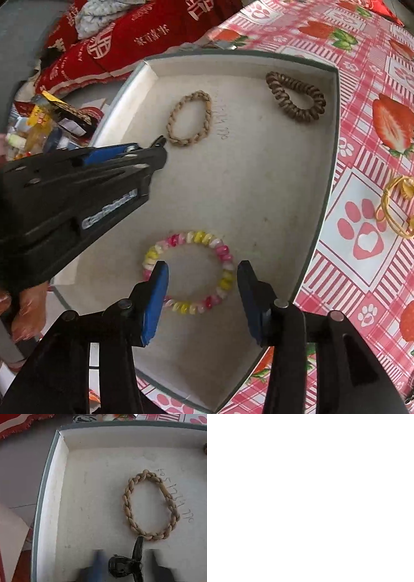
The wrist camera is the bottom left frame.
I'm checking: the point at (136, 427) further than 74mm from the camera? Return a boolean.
True
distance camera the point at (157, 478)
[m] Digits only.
0.151
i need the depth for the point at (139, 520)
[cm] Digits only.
14.4
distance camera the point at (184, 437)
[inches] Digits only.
5.9
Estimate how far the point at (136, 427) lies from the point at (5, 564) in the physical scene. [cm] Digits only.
47.2
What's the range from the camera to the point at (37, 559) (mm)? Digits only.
116
